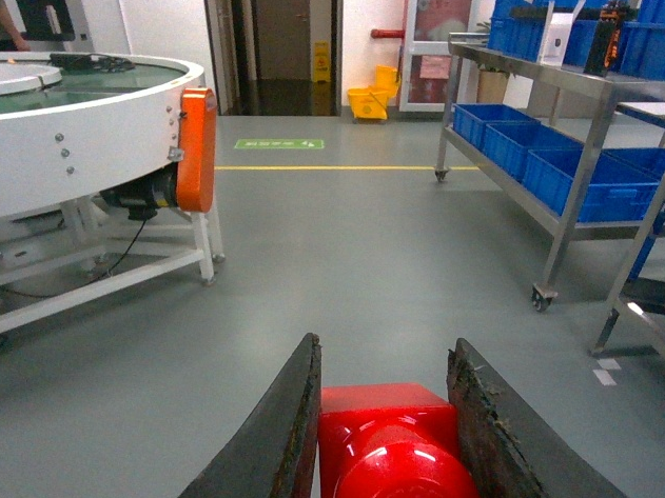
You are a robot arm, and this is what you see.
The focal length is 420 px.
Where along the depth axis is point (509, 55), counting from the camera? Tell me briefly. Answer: Point (509, 55) sits 2.23 meters from the camera.
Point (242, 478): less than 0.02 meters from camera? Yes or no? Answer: no
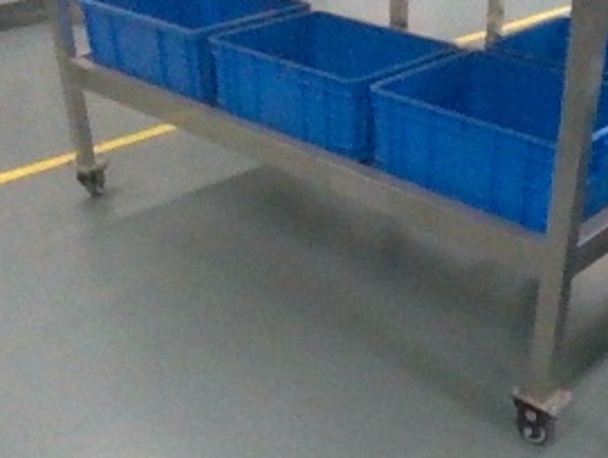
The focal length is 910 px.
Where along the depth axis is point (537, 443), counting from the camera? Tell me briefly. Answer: Point (537, 443) sits 1.58 meters from the camera.
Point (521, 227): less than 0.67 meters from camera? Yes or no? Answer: no
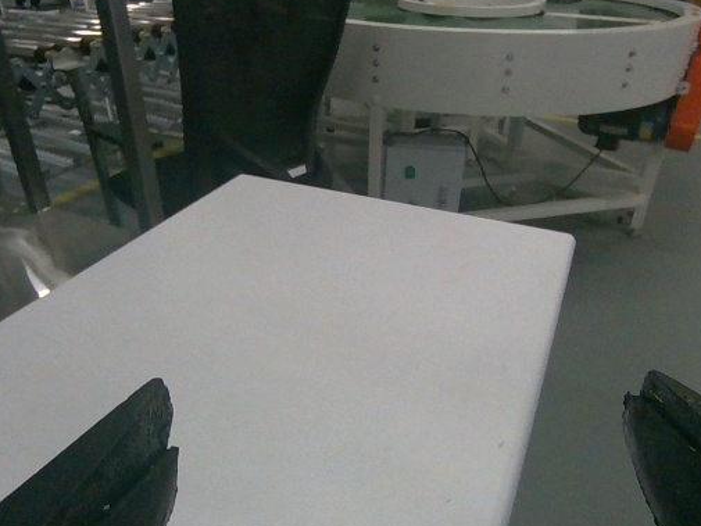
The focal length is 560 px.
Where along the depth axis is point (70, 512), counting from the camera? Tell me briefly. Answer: Point (70, 512) sits 0.07 meters from the camera.
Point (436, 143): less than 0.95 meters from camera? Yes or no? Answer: no
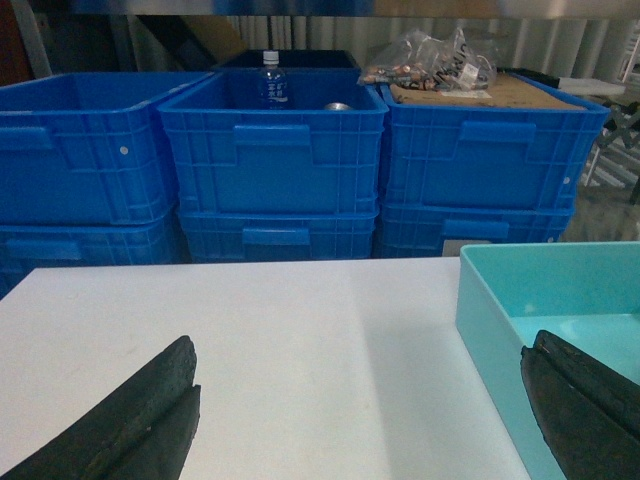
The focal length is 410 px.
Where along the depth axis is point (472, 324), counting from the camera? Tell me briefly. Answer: Point (472, 324) sits 0.42 meters from the camera.
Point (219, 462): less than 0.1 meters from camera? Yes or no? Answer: no
